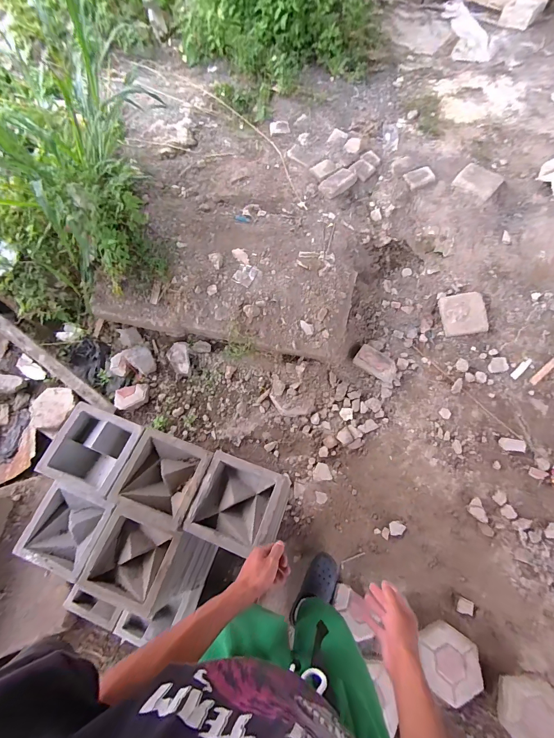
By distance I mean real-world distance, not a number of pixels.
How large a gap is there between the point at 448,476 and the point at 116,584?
1.284 meters

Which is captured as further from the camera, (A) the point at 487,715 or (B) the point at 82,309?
(B) the point at 82,309

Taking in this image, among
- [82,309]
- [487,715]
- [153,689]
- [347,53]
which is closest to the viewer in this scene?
[153,689]

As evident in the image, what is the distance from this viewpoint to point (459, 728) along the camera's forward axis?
1.031m

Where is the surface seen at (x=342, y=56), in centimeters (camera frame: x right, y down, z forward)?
(39.0, -186.5, 193.5)

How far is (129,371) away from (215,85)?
70.27 inches

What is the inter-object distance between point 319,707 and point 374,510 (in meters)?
1.117

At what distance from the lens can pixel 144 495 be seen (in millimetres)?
803

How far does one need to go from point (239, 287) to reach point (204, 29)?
178.5 centimetres

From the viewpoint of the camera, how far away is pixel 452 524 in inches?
51.75

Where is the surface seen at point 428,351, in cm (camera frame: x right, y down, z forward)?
(75.2, -8.8, 161.1)

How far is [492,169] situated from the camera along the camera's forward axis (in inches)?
66.21

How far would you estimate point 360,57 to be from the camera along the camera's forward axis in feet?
6.649

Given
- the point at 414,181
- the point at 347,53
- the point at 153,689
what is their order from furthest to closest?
1. the point at 347,53
2. the point at 414,181
3. the point at 153,689

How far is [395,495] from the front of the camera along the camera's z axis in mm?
1390

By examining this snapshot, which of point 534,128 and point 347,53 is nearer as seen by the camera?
point 534,128

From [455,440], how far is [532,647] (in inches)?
28.82

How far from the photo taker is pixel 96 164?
1418 millimetres

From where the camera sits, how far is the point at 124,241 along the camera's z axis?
129.3 cm

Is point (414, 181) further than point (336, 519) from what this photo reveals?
Yes

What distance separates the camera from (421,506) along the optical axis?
1358mm

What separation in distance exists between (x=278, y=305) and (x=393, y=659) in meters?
1.201

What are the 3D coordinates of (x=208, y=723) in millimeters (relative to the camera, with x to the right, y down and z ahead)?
(-48, 249, 228)
